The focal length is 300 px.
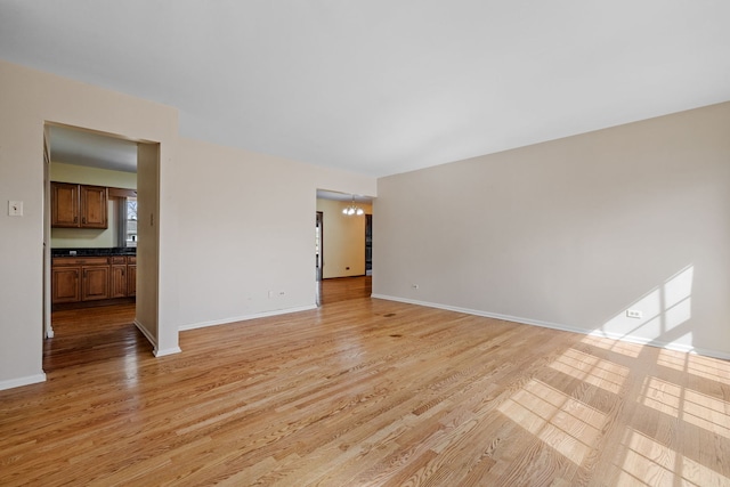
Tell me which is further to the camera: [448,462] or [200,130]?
[200,130]

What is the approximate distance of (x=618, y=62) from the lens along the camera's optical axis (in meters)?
2.48

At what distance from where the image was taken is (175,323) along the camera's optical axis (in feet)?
10.6

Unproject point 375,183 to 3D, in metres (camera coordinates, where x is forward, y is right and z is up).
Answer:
(6.64, 0.24, 1.34)

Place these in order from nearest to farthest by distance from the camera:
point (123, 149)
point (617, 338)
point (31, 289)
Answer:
point (31, 289)
point (617, 338)
point (123, 149)

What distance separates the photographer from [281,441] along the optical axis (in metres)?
1.79

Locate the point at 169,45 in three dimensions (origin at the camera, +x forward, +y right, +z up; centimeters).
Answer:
(224, -146, 148)

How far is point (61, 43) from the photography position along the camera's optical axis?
87.1 inches

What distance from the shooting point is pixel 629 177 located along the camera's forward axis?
3.65 m

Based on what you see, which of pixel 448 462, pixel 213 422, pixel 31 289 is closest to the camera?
pixel 448 462

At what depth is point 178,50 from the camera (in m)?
2.31

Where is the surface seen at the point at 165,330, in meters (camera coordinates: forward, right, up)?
(3.16, -2.09, -0.91)

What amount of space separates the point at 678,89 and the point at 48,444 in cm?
565

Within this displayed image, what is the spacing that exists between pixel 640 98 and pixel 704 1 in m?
1.35

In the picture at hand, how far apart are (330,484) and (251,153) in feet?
14.4

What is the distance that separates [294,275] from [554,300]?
402 cm

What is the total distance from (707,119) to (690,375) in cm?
268

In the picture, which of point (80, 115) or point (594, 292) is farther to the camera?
point (594, 292)

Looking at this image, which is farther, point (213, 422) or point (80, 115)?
point (80, 115)

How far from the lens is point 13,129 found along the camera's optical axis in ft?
7.95

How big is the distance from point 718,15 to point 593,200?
7.26 ft

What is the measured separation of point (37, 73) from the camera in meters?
2.52

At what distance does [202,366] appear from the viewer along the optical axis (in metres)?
2.86
